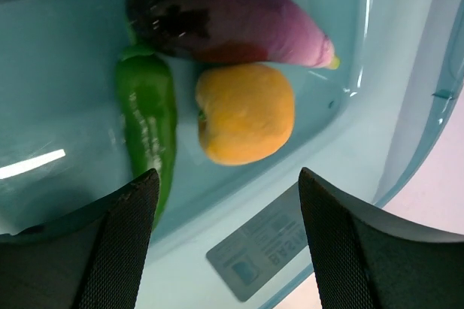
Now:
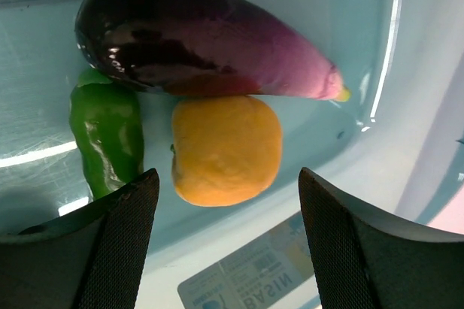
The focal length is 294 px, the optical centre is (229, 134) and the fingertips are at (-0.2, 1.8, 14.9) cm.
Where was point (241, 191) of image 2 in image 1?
[267, 143]
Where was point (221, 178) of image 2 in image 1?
[250, 133]
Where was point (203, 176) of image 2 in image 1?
[234, 132]
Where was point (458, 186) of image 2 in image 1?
[439, 131]
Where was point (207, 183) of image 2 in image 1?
[238, 138]
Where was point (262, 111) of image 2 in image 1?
[276, 73]
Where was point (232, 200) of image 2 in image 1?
[260, 153]
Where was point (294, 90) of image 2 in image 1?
[297, 56]
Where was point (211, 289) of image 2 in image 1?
[237, 252]
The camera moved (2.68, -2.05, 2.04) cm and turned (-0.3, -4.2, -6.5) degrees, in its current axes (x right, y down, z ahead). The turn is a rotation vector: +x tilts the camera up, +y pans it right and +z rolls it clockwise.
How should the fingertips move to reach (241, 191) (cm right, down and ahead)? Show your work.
Match in image 1: (267, 143)
Lens distortion: small
Corrected for the turn = (267, 143) rotated by (0.3, 4.2, 6.5) degrees = (288, 147)
Disparity in x = 288 − 241 = 47 px
Pixels from centre = 288 − 229 = 59 px
Depth = (focal length × move right − pixels from centre × move ahead) ÷ disparity = (294 × 2.68 − 59 × 2.04) ÷ 47 = (787.92 − 120.36) ÷ 47 = 667.56 ÷ 47 = 14.2 cm
Right of the camera = (x − centre x) × depth ÷ focal length = (241 − 229) × 14.2 ÷ 294 = 0.6 cm
Down from the camera = (y − centre y) × depth ÷ focal length = (191 − 134) × 14.2 ÷ 294 = 2.8 cm
Offset = (right, down, depth) − fingertips = (0.6, 2.8, 14.2) − (-0.2, 1.8, 14.9) = (0.8, 1.0, -0.7) cm
Is that point where the fingertips would close? yes
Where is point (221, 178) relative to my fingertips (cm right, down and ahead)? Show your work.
Match in image 1: (250, 133)
Lens distortion: small
Corrected for the turn = (250, 133) rotated by (0.3, 4.2, 6.5) degrees = (272, 135)
Disparity in x = 272 − 221 = 51 px
Pixels from centre = 272 − 229 = 43 px
Depth = (focal length × move right − pixels from centre × move ahead) ÷ disparity = (294 × 2.68 − 43 × 2.04) ÷ 51 = (787.92 − 87.72) ÷ 51 = 700.2 ÷ 51 = 13.7 cm
Right of the camera = (x − centre x) × depth ÷ focal length = (221 − 229) × 13.7 ÷ 294 = -0.4 cm
Down from the camera = (y − centre y) × depth ÷ focal length = (178 − 134) × 13.7 ÷ 294 = 2.1 cm
Offset = (right, down, depth) − fingertips = (-0.4, 2.1, 13.7) − (-0.2, 1.8, 14.9) = (-0.2, 0.3, -1.2) cm
Is that point where the fingertips would close? yes
